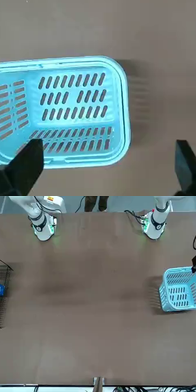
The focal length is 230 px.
The planar move that aligns the end effector with the light-blue basket seen at column 52, row 64 is 14.4 centimetres to the left and 2.4 centimetres up.
For the fingertips to be even with the light-blue basket seen at column 52, row 64, the arm must advance 31.7 centimetres.
